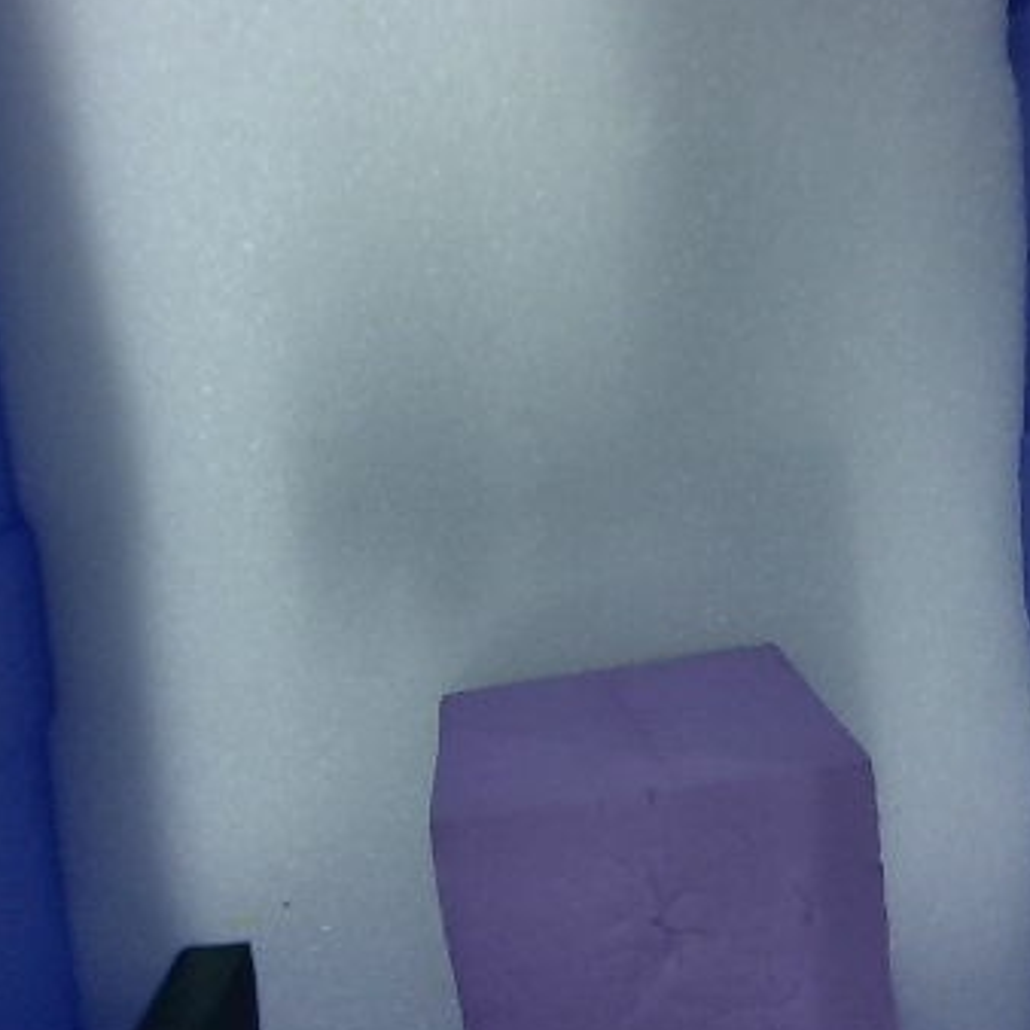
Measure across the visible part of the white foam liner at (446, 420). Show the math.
Physical size ≈ 16.8 cm
Endpoints: (18, 469), (1023, 354)
Size in pixels = √((1023 − 18)² + (469 − 354)²) = 1012 px
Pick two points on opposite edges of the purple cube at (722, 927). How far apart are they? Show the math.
Physical size ≈ 5.7 cm
Endpoints: (450, 956), (884, 910)
Size in pixels = √((884 − 450)² + (956 − 910)²) = 436 px
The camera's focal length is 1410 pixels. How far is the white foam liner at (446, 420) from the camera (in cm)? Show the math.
Depth = focal length × physical size ÷ size in pixels = 1410 × 16.8 ÷ 1012 = 23.4 cm
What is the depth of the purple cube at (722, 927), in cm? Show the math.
Depth = focal length × physical size ÷ size in pixels = 1410 × 5.7 ÷ 436 = 18.4 cm
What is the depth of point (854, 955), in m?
0.186
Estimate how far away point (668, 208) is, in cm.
23.2
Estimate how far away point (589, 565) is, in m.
0.238
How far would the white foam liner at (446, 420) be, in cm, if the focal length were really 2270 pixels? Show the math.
Depth = focal length × physical size ÷ size in pixels = 2270 × 16.8 ÷ 1012 = 37.7 cm
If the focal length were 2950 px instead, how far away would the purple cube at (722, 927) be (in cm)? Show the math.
Depth = focal length × physical size ÷ size in pixels = 2950 × 5.7 ÷ 436 = 38.6 cm
